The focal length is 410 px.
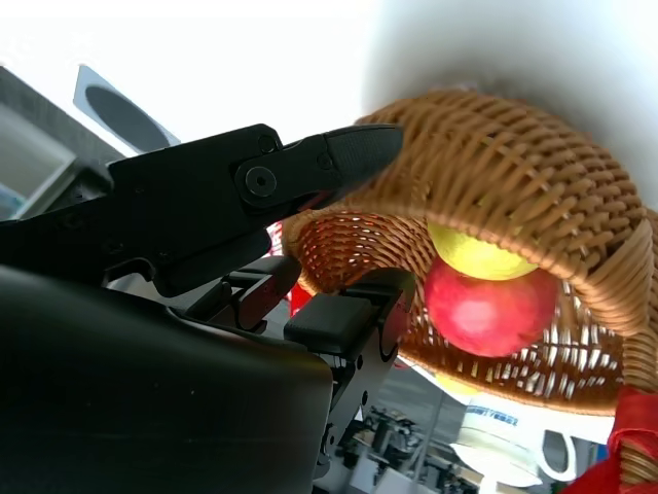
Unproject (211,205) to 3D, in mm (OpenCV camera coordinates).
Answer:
(-24, -9, 81)

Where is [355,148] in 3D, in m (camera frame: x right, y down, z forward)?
(0.006, -0.025, 0.099)

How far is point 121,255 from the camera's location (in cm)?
7.1

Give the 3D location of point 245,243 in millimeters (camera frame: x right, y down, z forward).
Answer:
(-19, -1, 90)

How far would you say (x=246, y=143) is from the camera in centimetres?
8.5

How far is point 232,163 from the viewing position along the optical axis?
0.083m

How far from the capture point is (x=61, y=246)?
0.217 ft

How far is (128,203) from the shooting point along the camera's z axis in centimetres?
7.2

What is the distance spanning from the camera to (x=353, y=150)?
98 mm

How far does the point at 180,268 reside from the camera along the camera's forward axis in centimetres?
7.9

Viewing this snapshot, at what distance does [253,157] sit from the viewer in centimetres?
8.6

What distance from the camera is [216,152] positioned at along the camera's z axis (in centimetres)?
8.1
